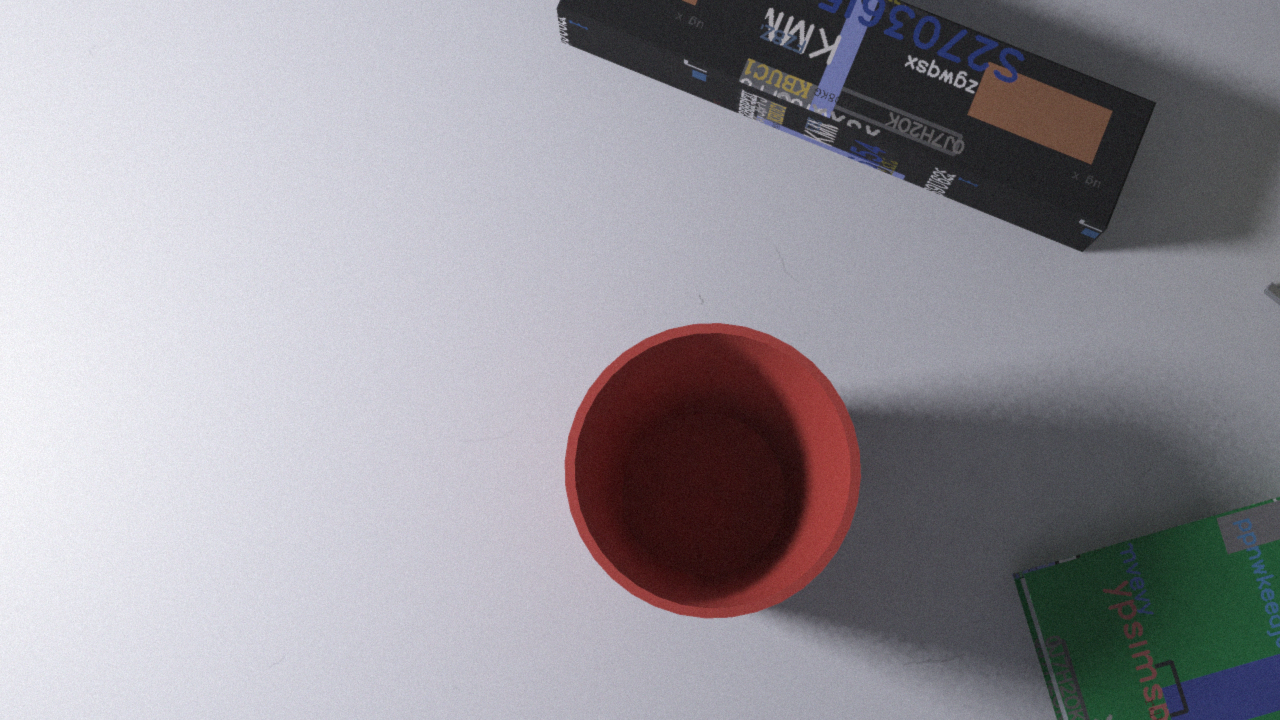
(1) depth of the box @ 893,97
Answer in mm.
Solution: Approximately 712 millimetres.
(2) Find the distance between the cup @ 712,470 and the camera. Answer in mm.
Solution: The cup @ 712,470 sits about 732 millimetres away.
(3) 300 millimetres: is the point at 799,458 farther than that from the camera? Answer yes or no.
Solution: yes
(4) depth of the point at 796,499
Answer in mm.
Solution: The depth is 712 millimetres.
(5) Estimate how far from the lens the point at 577,464 is. Answer in mm.
Solution: Roughly 642 millimetres.
(6) So how far away from us is the point at 332,118 in this picture? Answer in mm.
Solution: Depth: 754 millimetres.
(7) Depth estimate for the point at 829,363, please. Answer in mm.
Solution: About 742 millimetres from the camera.
